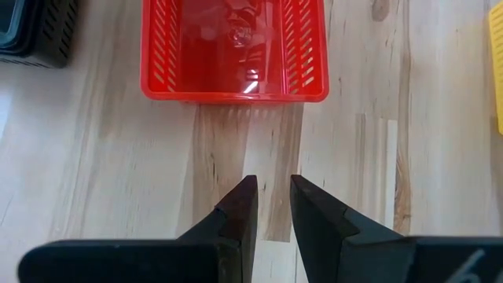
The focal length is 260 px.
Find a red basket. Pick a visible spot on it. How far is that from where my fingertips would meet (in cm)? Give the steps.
Where the fingertips would meet: pixel (277, 189), depth ~ 11.0 cm
Red basket: pixel (233, 50), depth ~ 21.4 cm
Ahead = object depth - fingertip depth = 21.4 - 11.0 = 10.4 cm
Right of the fingertips ~ -2.7 cm
Down from the fingertips ~ -9.8 cm
Straight-line distance = sqrt(ahead**2 + right**2 + down**2) = sqrt(10.4**2 + (-2.7)**2 + (-9.8)**2) = 14.5 cm
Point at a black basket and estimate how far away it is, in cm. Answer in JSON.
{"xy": [37, 20], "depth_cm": 14.2}
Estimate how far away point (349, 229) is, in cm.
6.3
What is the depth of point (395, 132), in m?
0.223
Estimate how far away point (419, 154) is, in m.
0.223
